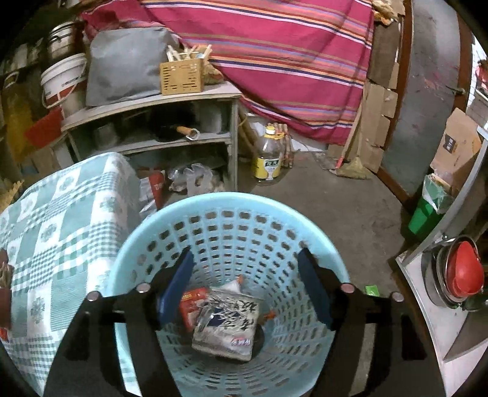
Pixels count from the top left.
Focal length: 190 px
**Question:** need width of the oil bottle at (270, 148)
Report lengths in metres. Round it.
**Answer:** I'd put it at 0.16 metres.

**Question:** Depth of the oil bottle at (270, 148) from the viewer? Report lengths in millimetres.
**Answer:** About 961 millimetres from the camera.

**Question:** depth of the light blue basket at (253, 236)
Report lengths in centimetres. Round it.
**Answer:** It's about 28 centimetres away.

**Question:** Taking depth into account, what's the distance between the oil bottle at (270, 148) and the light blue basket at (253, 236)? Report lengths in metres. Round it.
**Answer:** The distance is about 0.77 metres.

